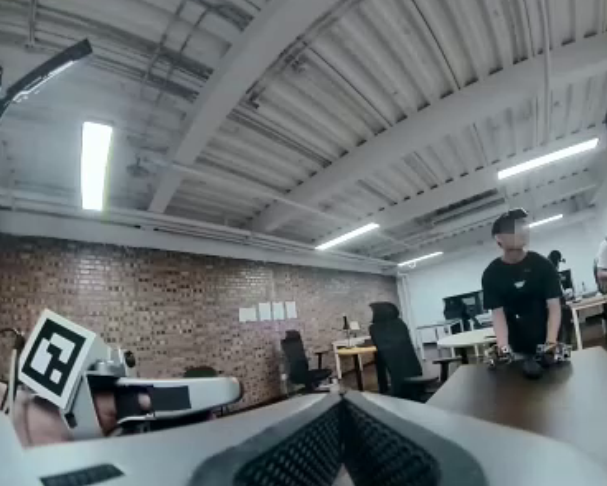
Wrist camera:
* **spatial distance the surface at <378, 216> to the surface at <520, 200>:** 9.5 feet.
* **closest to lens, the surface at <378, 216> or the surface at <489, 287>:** The surface at <489, 287>.
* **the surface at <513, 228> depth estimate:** 3.5 feet.
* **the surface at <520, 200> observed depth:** 12.4 feet.
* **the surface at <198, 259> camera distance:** 11.9 feet.
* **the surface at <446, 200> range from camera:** 11.3 feet.
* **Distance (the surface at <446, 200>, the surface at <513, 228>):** 8.7 feet.
